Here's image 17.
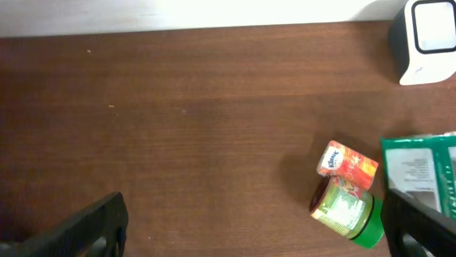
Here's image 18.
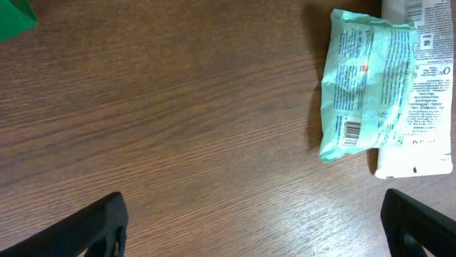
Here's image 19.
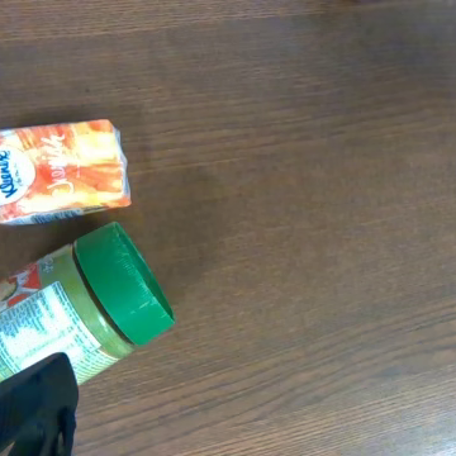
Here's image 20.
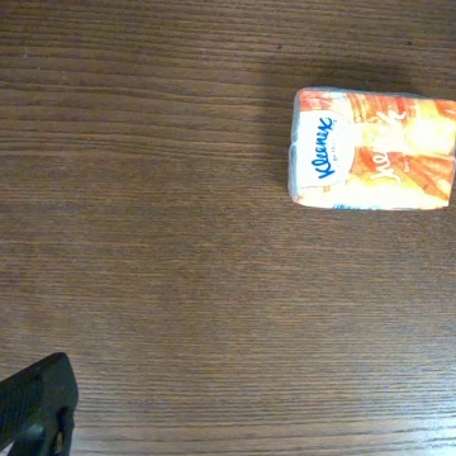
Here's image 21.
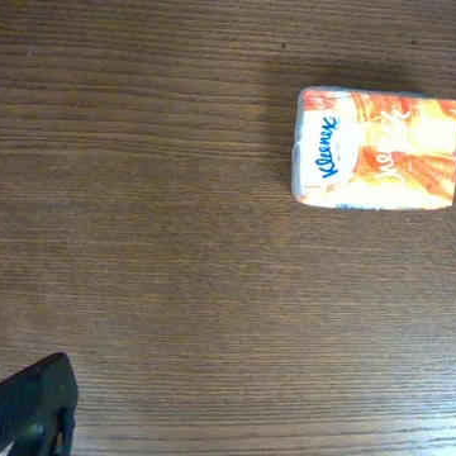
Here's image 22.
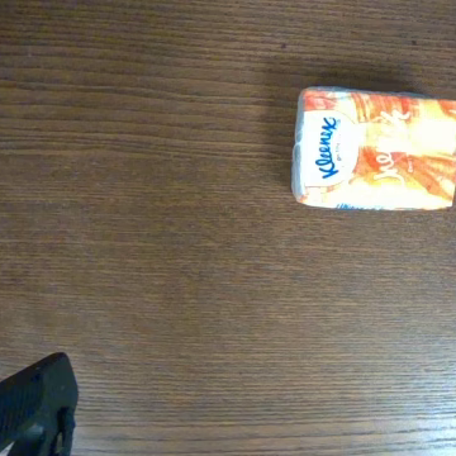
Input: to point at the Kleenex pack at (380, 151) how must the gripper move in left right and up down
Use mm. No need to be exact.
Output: 46 millimetres right, 21 millimetres up
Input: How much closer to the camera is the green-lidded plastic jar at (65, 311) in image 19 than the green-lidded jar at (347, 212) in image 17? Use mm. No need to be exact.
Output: 134 millimetres
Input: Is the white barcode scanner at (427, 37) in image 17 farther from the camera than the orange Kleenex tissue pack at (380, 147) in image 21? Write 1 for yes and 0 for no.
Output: 1
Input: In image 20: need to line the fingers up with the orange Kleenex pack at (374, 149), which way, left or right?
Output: Right
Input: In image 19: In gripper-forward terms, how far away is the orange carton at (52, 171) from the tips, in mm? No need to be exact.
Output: ~157 millimetres
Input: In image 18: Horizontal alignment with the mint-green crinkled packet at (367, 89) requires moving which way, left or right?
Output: Right
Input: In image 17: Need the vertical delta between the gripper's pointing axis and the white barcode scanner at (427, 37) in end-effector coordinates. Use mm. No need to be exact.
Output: 4 millimetres up
